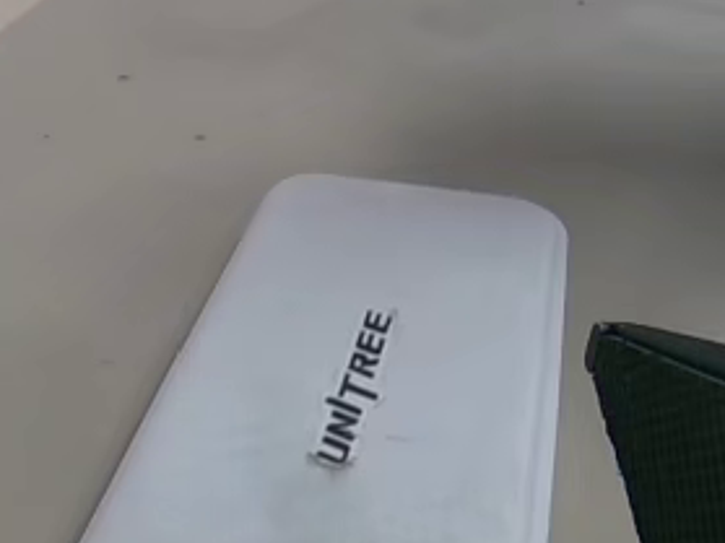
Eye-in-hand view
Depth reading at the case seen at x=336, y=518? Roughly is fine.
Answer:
Roughly 19 centimetres.
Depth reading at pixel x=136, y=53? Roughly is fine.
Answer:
Roughly 43 centimetres.
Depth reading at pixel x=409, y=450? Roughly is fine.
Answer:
Roughly 21 centimetres.
